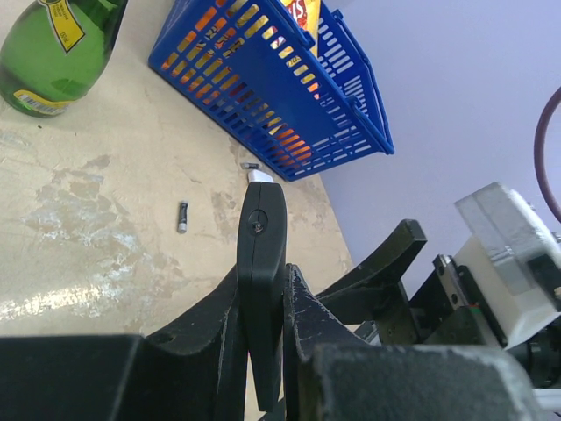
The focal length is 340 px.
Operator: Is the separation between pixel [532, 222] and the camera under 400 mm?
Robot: yes
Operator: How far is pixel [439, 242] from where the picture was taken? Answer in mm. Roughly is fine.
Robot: 711
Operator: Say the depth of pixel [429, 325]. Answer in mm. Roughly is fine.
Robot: 228
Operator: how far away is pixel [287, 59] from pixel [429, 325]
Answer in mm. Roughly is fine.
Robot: 370
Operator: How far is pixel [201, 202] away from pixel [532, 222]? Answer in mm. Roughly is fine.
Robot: 388
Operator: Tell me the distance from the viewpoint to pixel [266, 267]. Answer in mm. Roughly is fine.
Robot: 95
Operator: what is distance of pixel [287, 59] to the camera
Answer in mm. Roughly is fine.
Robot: 451
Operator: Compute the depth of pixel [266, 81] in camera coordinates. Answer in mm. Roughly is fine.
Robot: 483
